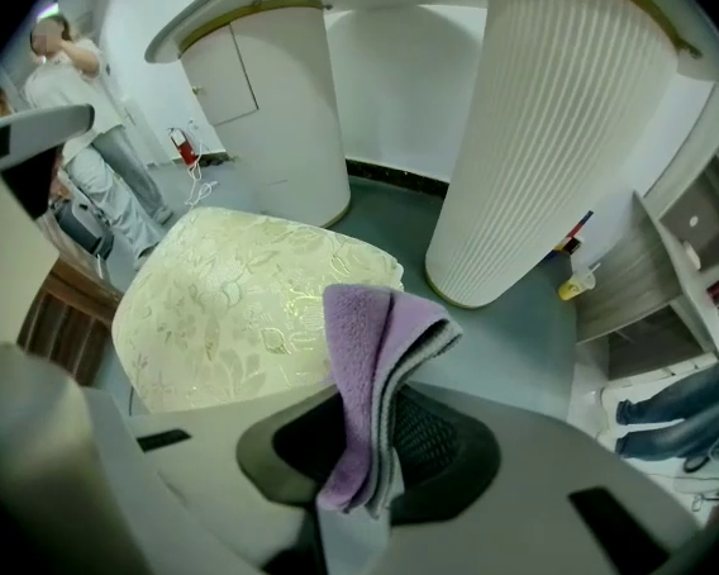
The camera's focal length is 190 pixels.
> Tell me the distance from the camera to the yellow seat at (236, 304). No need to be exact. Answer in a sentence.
From the viewpoint of this photo, the yellow seat at (236, 304) is 14 centimeters away.
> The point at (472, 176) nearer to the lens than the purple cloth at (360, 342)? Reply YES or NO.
NO
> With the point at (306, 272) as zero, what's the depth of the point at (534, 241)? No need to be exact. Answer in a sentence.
The point at (534, 241) is farther from the camera than the point at (306, 272) by 11 centimeters.
